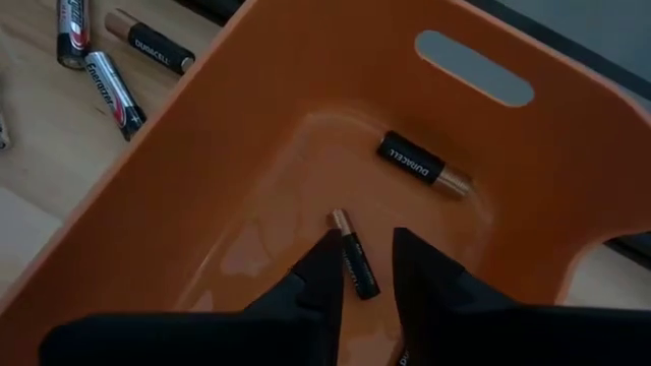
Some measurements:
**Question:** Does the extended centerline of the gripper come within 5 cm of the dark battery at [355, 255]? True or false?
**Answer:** True.

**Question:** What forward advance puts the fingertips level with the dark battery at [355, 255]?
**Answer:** 3.6 cm.

